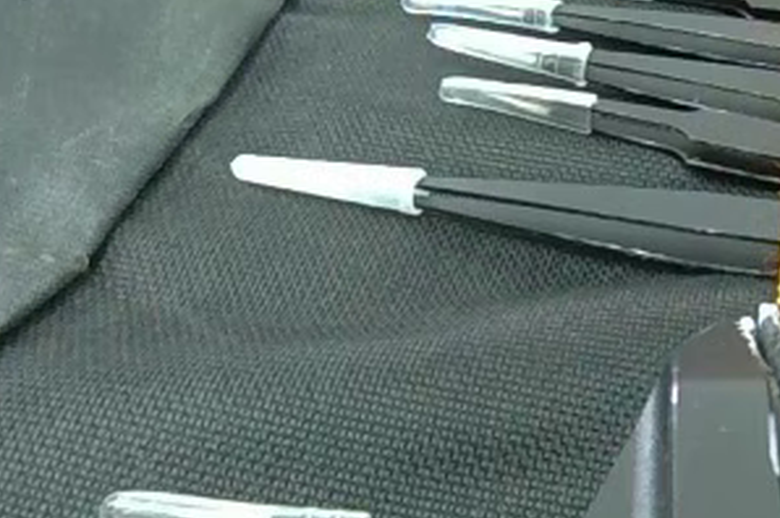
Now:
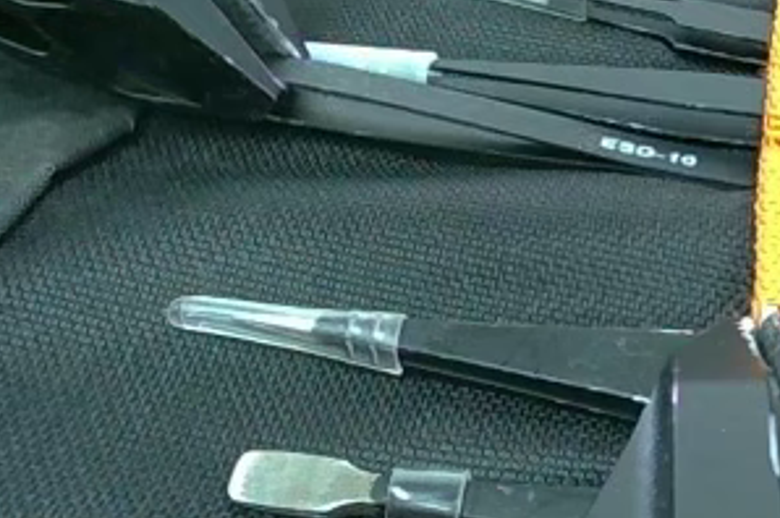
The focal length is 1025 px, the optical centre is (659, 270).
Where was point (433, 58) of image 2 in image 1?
[421, 176]
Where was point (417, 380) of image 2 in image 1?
out of view
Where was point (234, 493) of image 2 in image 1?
out of view
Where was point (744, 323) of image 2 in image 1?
on the gripper
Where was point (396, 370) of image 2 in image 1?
out of view
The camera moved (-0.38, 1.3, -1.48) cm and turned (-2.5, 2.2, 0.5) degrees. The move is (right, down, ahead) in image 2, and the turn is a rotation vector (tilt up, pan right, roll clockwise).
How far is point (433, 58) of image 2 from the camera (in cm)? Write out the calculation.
In image 1: (421, 176)
Lens distortion: small
Without the rotation = (421, 176) rotated by (2.5, -2.2, -0.5) degrees = (377, 132)
Shift in y = 132 - 58 = 74 px
Pixels from centre = 132 - 270 = -138 px
Depth = (focal length * move down - pixels from centre * move ahead) / shift = (1025 * 1.3 - (-138) * (-1.48)) / 74 = (1332.5 - 204.24) / 74 = 1128.26 / 74 = 15.2 cm
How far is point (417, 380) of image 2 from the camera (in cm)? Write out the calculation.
In image 1: out of view, so can't triangulate
Depth ~ 10.9 cm
